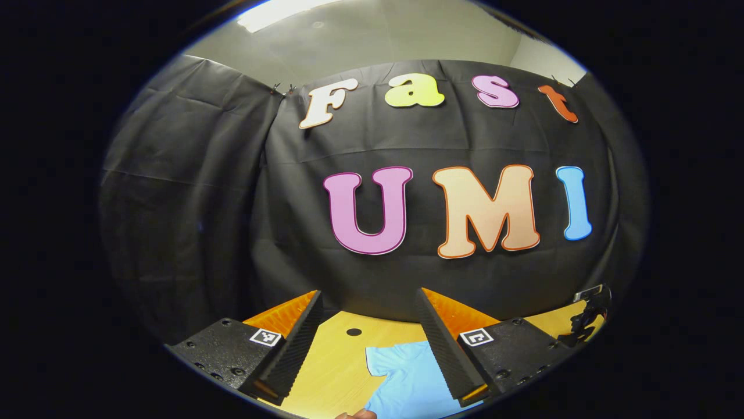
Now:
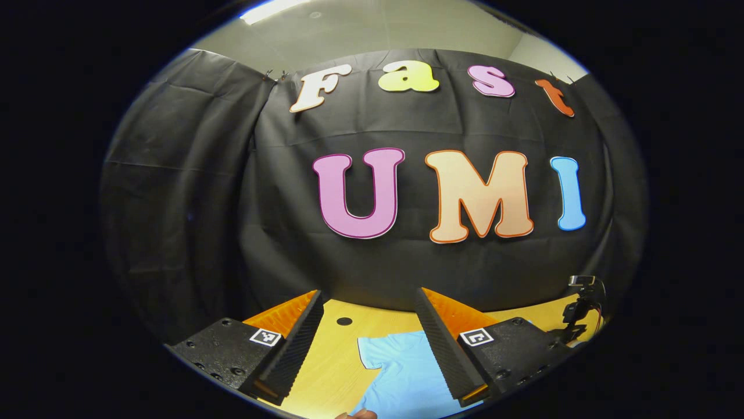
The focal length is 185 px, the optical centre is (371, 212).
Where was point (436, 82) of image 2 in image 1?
[441, 96]
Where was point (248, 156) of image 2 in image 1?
[259, 172]
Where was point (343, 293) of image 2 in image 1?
[353, 305]
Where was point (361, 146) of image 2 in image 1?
[370, 165]
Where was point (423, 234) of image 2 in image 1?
[431, 250]
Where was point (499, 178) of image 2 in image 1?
[505, 193]
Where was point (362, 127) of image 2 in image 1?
[371, 145]
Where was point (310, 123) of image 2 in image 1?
[319, 139]
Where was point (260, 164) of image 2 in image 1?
[271, 181]
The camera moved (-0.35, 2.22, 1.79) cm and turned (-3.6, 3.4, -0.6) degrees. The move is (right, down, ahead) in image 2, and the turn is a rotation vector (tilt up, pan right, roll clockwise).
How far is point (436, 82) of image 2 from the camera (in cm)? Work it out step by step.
Same point in image 1: (441, 96)
Lens distortion: too large to triangulate
Depth by eye ≈ 49.9 cm
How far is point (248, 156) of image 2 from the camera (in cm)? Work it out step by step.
Same point in image 1: (259, 172)
Lens distortion: too large to triangulate
Depth by eye ≈ 66.1 cm
